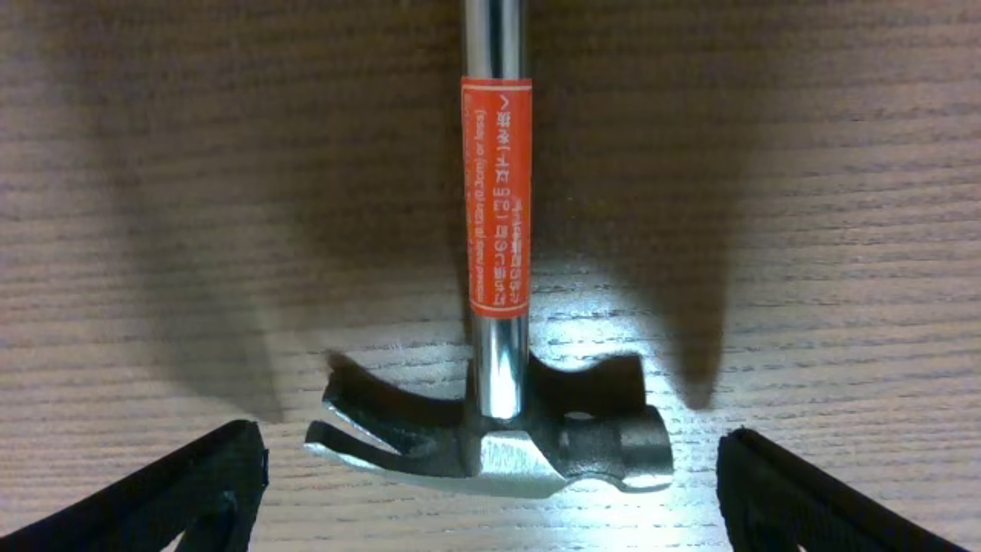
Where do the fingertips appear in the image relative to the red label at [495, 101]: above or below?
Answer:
below
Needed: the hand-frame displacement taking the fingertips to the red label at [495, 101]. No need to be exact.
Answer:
right 0 centimeters, then up 6 centimeters, then back 0 centimeters
